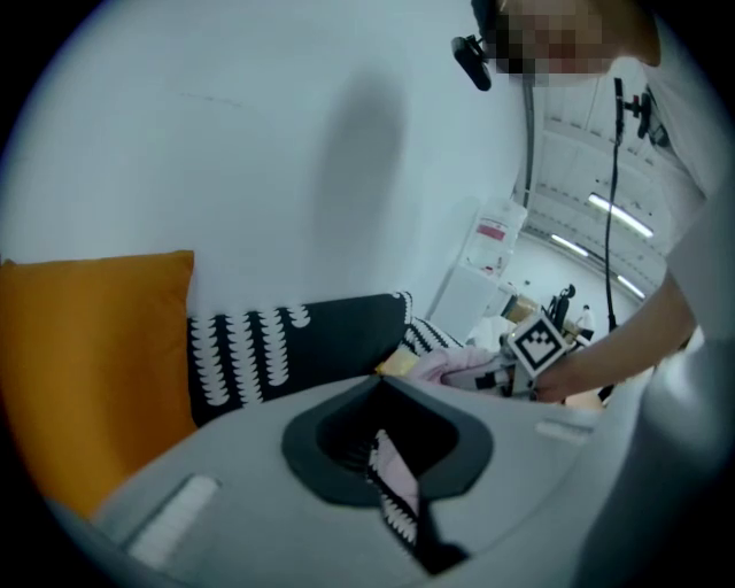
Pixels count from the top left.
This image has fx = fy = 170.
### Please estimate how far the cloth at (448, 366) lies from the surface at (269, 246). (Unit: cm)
My estimate is 40.9 centimetres.

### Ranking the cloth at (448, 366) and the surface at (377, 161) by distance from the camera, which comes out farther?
The surface at (377, 161), by depth.

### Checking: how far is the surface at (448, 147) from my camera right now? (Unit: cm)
Its depth is about 51.5 centimetres.

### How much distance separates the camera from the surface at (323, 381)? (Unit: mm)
I'd say 443 millimetres.

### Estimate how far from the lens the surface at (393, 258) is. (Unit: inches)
Maybe 24.2 inches.

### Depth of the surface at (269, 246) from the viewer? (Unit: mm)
I'd estimate 309 millimetres.

